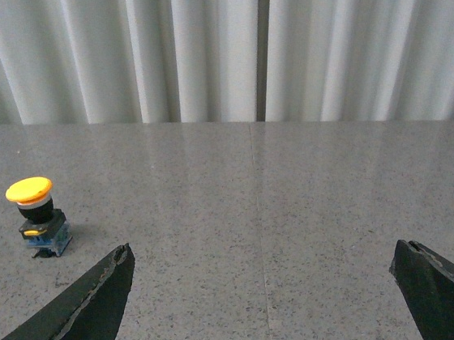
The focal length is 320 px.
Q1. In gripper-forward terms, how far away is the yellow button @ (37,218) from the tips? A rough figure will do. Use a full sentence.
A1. Ignoring sideways offset, the yellow button @ (37,218) is ahead of the fingertips along the approach axis by 0.17 metres.

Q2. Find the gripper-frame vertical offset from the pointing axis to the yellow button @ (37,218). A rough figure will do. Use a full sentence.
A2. The gripper's vertical error to the yellow button @ (37,218), expressed in its own frame, is 0.11 metres down.

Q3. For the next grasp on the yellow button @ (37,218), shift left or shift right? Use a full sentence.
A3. To bring the tool in line with the yellow button @ (37,218), nudge it left.

